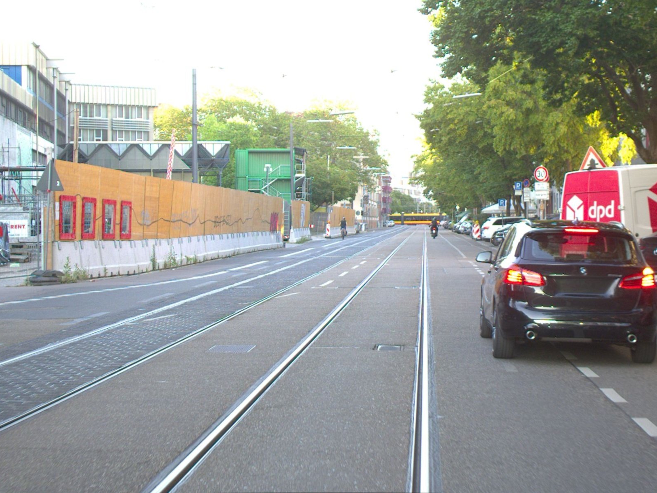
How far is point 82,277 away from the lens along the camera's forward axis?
35.0 metres

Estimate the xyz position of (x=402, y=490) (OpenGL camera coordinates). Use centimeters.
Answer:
(42, -137, -795)

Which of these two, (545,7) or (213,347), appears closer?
(213,347)

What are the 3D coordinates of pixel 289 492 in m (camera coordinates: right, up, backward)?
(-0.22, -1.37, -7.88)

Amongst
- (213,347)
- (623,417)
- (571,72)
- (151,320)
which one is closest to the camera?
(623,417)

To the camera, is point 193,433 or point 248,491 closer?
point 248,491

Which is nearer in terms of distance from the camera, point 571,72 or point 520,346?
point 520,346

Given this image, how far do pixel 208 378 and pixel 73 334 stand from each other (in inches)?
229

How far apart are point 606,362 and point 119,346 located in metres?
5.69

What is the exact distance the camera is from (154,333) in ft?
61.7

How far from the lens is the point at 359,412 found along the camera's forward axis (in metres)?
11.0

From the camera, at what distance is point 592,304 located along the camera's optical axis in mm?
14966

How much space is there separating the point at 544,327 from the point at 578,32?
17432 mm

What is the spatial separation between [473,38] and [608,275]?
1694 cm

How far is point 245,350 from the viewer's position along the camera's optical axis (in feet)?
53.1

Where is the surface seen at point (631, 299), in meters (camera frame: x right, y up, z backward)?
(3.21, -0.56, -14.89)

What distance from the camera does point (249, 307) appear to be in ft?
78.8

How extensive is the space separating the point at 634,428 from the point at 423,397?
2.17 m

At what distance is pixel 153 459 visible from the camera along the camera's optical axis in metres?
8.91

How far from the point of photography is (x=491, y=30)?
33125mm

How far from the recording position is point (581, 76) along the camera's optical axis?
132 ft

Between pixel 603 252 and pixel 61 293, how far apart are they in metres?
15.4

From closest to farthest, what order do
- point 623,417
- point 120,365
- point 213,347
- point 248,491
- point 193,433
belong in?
point 248,491, point 193,433, point 623,417, point 120,365, point 213,347
